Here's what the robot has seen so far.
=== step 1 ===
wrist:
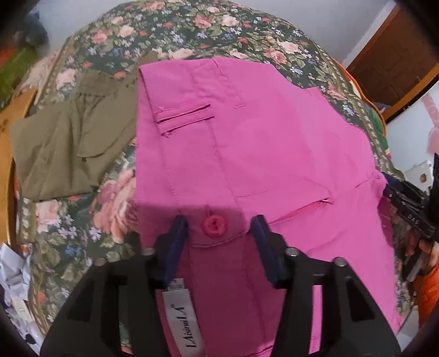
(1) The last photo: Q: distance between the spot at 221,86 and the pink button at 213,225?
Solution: roughly 12.3 centimetres
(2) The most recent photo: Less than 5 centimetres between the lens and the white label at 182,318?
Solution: nope
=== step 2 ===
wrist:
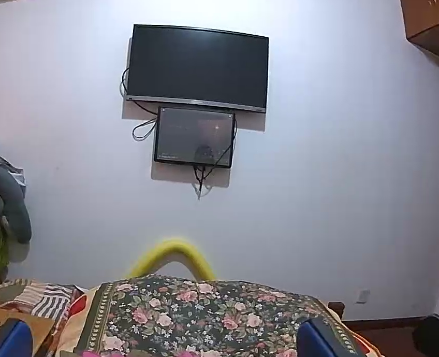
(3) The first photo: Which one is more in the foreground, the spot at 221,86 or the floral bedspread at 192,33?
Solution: The spot at 221,86, it seems.
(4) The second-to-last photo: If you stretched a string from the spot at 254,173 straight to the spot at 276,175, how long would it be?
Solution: Best guess: 2.0 centimetres.
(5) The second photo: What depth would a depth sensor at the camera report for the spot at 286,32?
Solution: Around 171.9 centimetres.
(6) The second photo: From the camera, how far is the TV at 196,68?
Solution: 159.1 centimetres from the camera.
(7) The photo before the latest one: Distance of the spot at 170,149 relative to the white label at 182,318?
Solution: I'd say 12.6 centimetres.
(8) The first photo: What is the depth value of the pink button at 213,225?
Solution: Its depth is about 11.1 centimetres.
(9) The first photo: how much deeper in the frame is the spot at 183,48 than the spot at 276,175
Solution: Estimated 14.5 centimetres.
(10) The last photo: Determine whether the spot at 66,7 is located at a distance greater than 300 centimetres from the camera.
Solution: nope
